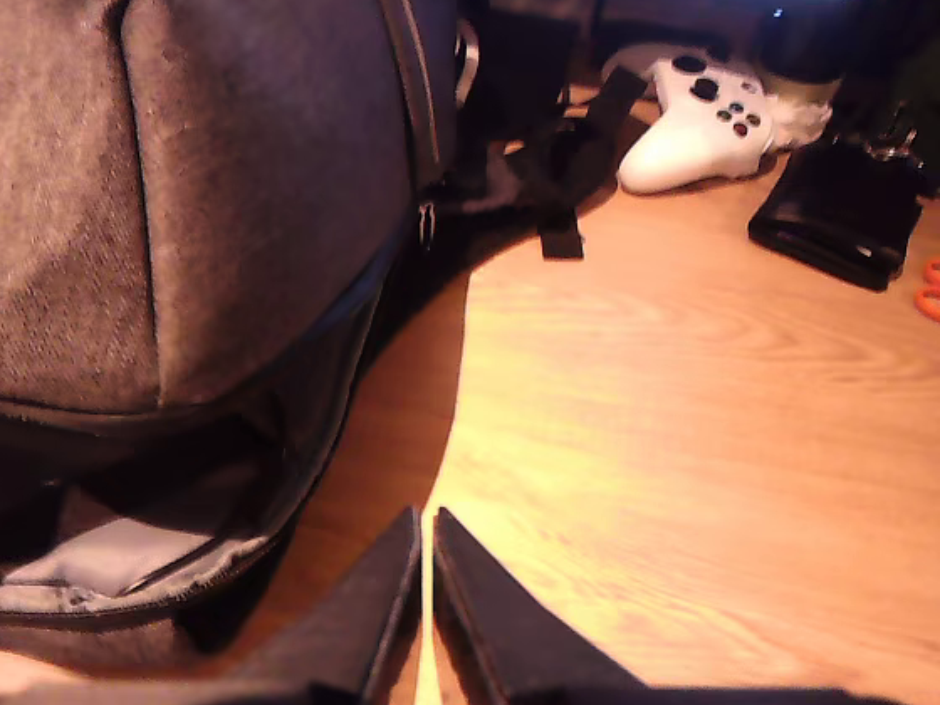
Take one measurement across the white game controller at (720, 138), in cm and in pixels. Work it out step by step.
True size ≈ 7.7 cm
Opposite edges: (658, 120), (765, 152)
Size in pixels = sqrt((765 - 658)^2 + (152 - 120)^2) = 112 px
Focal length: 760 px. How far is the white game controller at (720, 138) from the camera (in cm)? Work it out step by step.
Distance from the camera = focal length * true size / size in pixels = 760 * 7.7 / 112 = 52.2 cm
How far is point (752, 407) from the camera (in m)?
0.424
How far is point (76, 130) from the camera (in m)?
0.186
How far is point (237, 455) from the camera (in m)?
0.273
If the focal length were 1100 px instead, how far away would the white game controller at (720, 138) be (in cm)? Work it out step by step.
Distance from the camera = focal length * true size / size in pixels = 1100 * 7.7 / 112 = 75.6 cm
